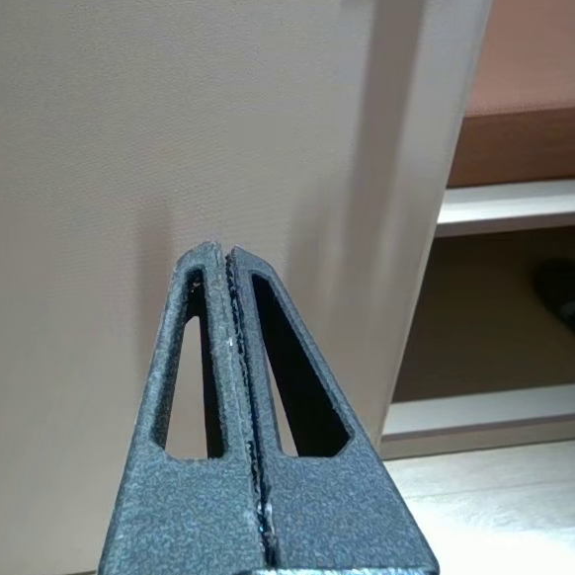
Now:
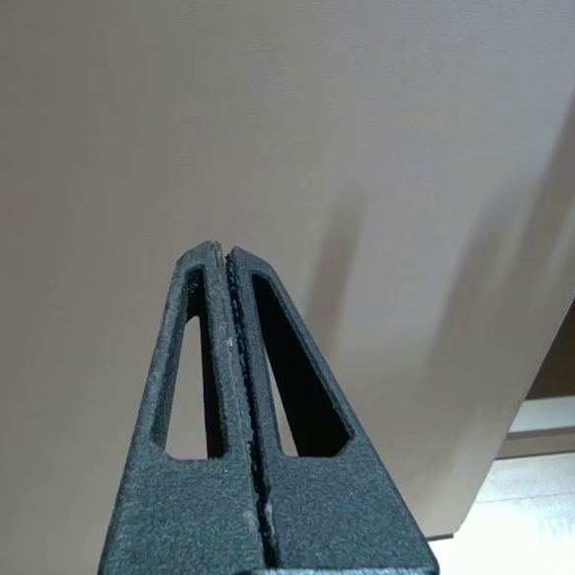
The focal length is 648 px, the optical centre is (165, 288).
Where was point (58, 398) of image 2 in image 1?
out of view
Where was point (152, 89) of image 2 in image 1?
out of view
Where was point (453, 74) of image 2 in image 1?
[233, 82]
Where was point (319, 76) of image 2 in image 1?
[97, 87]
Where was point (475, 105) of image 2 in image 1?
[262, 111]
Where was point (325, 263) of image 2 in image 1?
[147, 267]
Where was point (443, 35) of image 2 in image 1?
[212, 44]
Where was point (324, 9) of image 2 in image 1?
[86, 23]
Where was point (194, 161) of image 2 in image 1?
out of view
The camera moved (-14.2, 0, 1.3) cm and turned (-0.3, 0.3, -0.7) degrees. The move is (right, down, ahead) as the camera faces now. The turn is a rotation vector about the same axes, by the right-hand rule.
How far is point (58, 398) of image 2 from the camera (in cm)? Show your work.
In image 1: out of view, so can't triangulate
Depth ~ 57.1 cm
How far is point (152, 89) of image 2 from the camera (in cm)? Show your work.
In image 1: out of view, so can't triangulate
Depth ~ 39.9 cm
